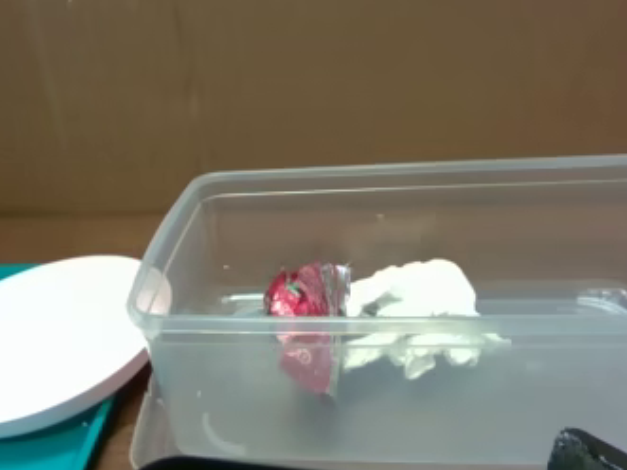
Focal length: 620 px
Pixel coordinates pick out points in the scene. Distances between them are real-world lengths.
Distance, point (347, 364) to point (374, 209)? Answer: ~174 millimeters
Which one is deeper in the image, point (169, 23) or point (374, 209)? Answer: Point (169, 23)
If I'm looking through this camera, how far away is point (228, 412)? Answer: ~305 millimeters
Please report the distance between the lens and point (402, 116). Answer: ~588 millimeters
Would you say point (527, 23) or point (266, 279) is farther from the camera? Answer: Point (527, 23)
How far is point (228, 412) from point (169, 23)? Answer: ~391 millimeters
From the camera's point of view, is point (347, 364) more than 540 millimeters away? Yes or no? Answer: No
